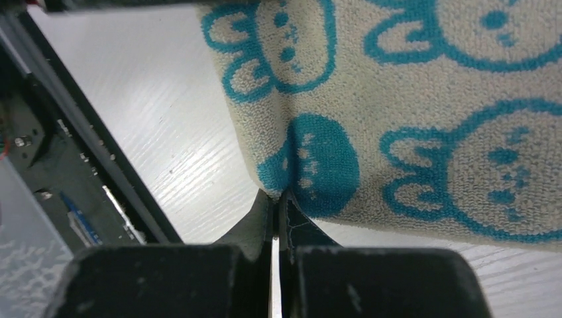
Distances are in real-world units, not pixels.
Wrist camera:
Question: Between pixel (223, 271) and pixel (196, 122), what's the distance?
Answer: about 15.5 centimeters

Question: Depth-wise, which is further back, pixel (249, 140) or pixel (223, 271)?
Answer: pixel (249, 140)

Question: I need to know: is pixel (61, 85) nearer the camera than pixel (500, 58) is? True or false?
Answer: false

Question: Can you tell me whether pixel (539, 205) or pixel (196, 122) is closer to the camera?
Answer: pixel (539, 205)

Question: Estimate how far from the lens pixel (371, 30) is.
Answer: about 11.0 centimeters

